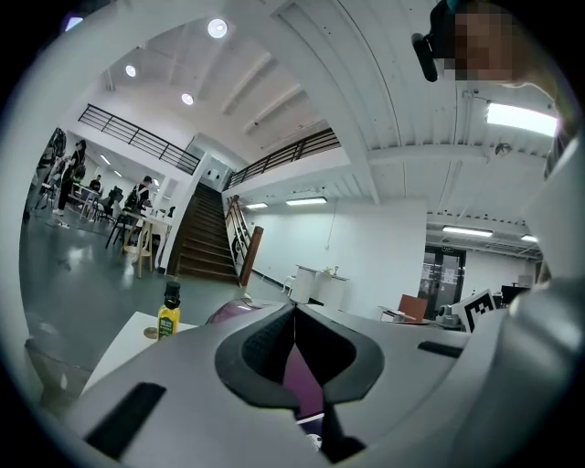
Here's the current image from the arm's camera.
[INFO] point (315, 282) camera distance: 3.0 m
[INFO] more distant of point (286, 123) / point (317, 227): point (286, 123)
[INFO] point (283, 194) depth: 4.0 m
[INFO] depth excess of point (271, 287) over point (395, 306): 1.4 m
[INFO] camera depth of point (287, 226): 4.1 m
[INFO] distance between point (286, 123) and point (287, 226): 4.8 m
[INFO] point (283, 194)–point (271, 287) distance: 2.6 m
[INFO] true distance point (315, 282) to point (395, 306): 1.7 m
